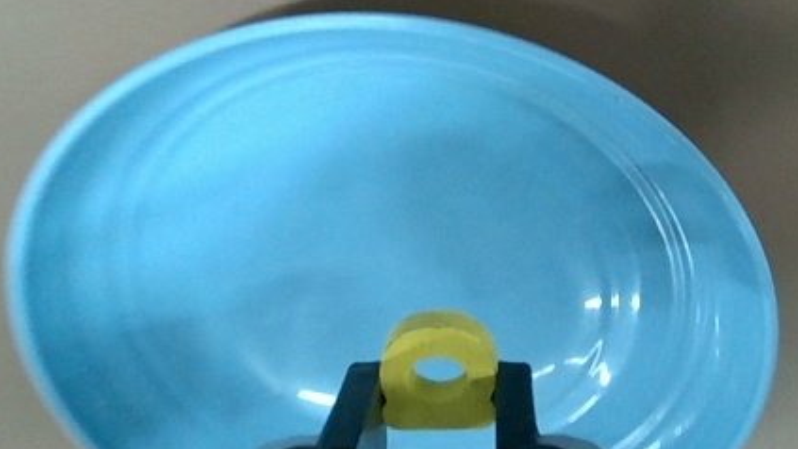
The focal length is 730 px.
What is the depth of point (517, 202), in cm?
18.8
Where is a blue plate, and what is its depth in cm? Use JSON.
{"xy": [295, 185], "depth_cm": 19.0}
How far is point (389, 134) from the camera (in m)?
0.181
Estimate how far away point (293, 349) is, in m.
0.216
